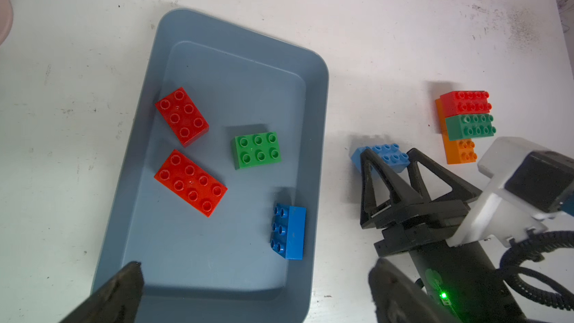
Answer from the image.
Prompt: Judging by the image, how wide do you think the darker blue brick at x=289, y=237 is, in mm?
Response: 33

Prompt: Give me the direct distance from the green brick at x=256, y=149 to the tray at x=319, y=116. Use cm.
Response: 8.6

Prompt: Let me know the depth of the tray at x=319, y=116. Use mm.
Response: 271

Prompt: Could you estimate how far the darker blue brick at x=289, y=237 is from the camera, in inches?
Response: 9.0

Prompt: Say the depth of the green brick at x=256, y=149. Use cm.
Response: 24.6

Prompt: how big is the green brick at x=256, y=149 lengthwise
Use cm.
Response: 5.0

